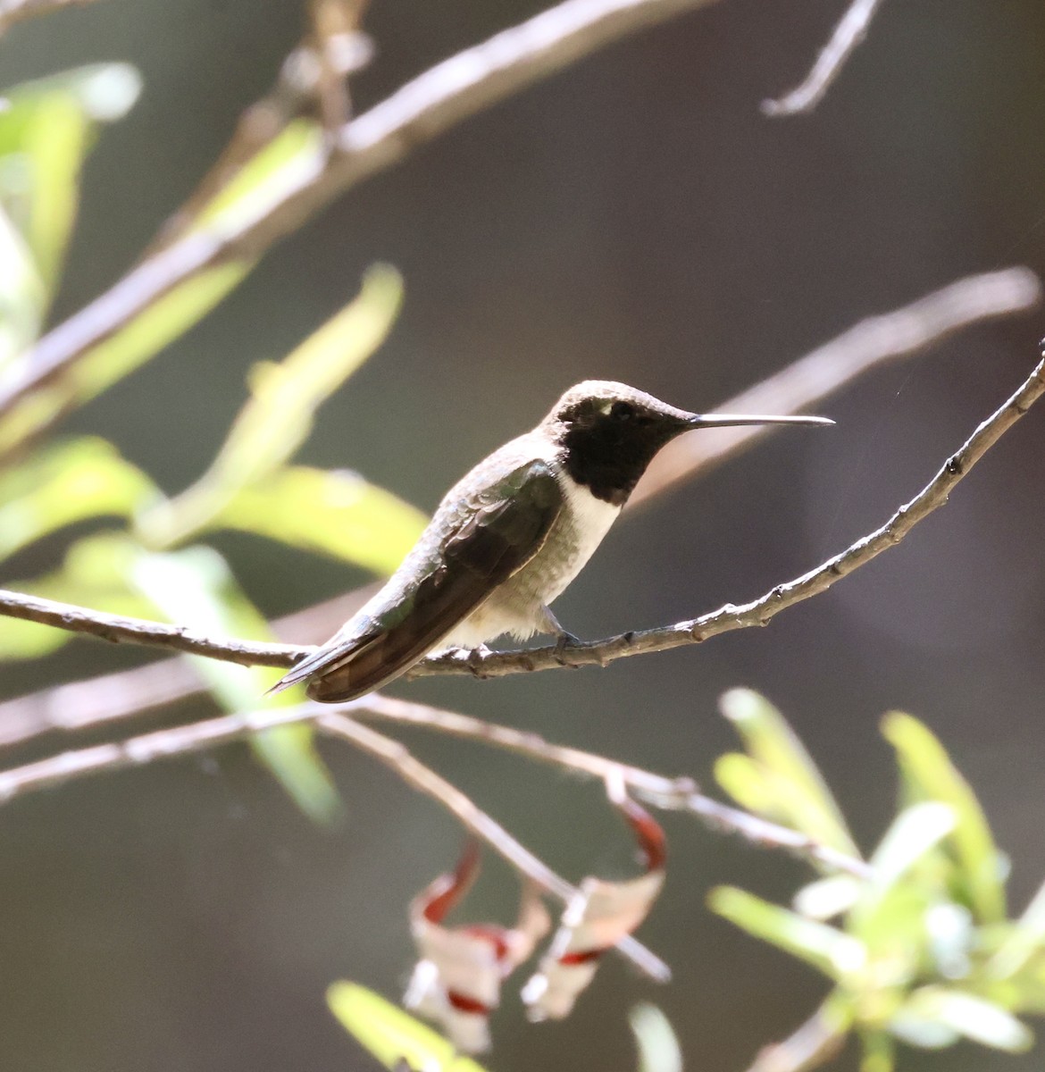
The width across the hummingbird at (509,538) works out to 26 millimeters.
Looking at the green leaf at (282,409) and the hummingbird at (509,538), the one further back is the green leaf.
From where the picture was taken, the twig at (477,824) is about 243 millimeters away.
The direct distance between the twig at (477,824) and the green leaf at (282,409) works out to 85 millimeters.
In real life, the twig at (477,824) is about 61 millimeters long.
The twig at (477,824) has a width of 3 millimeters.
